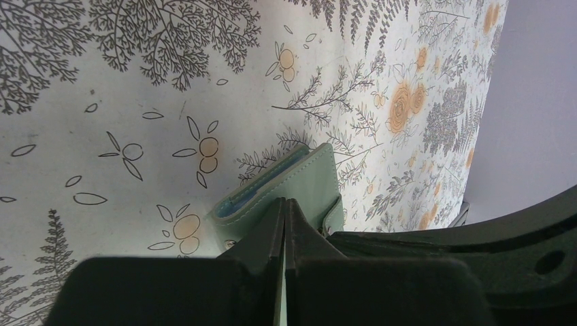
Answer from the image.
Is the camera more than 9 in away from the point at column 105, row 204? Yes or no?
No.
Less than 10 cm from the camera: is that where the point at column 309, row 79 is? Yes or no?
No.
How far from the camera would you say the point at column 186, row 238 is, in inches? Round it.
Around 5 in.
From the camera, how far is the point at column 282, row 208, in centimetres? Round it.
Around 13 cm.
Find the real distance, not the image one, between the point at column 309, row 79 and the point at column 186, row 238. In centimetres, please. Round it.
Around 11 cm.
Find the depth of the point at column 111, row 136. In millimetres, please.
Around 99 mm.
